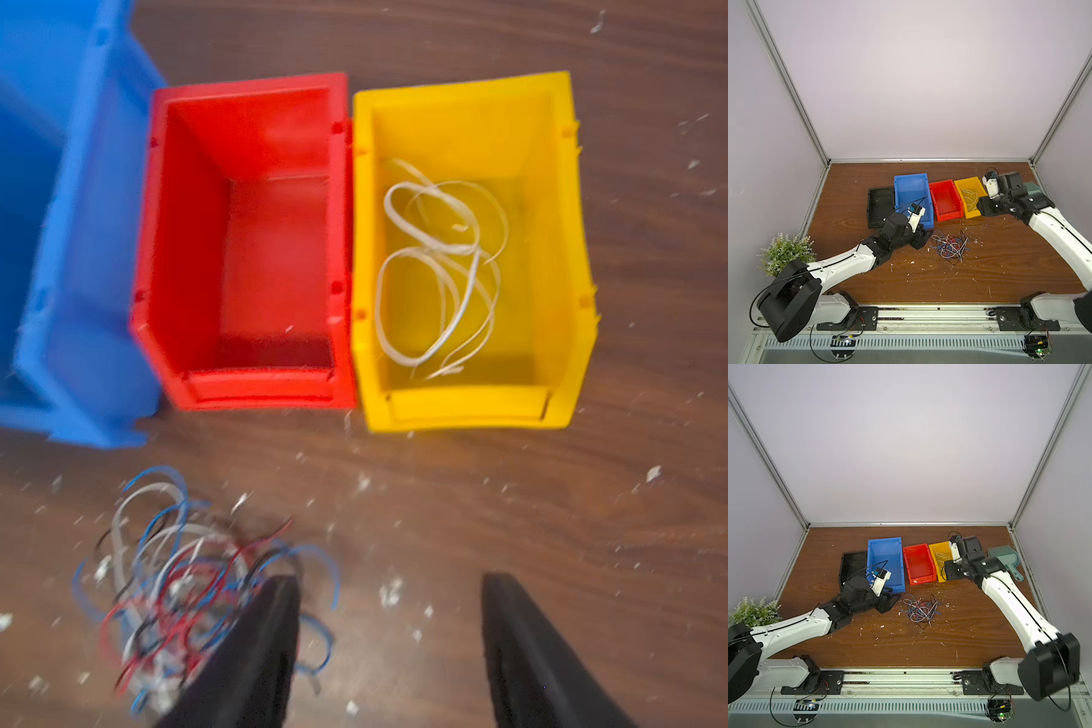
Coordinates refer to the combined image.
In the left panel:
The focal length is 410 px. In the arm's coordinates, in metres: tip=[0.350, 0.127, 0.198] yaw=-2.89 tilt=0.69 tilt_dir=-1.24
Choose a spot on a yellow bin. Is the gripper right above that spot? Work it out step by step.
Yellow bin: at (558, 253)
Spot straight below the gripper: (390, 511)
Gap right in the picture ≈ 0.100 m
Gap up in the picture ≈ 0.143 m
Picture right, in the arm's axes = (cos(yaw), sin(yaw)) = (cos(-2.89), sin(-2.89)) = (-0.969, -0.249)
Picture up, in the arm's axes = (-sin(yaw), cos(yaw)) = (0.249, -0.969)
Move = gap right · picture right + gap up · picture up = 0.100 · (-0.969, -0.249) + 0.143 · (0.249, -0.969) = (-0.061, -0.163) m
Goal = tip + move = (0.350, 0.127) + (-0.061, -0.163) = (0.289, -0.036) m
Length of the move = √((-0.061)² + (-0.163)²) = 0.174 m
Lined up (within 0.02 m)? 0.174 ≥ 0.02, so no
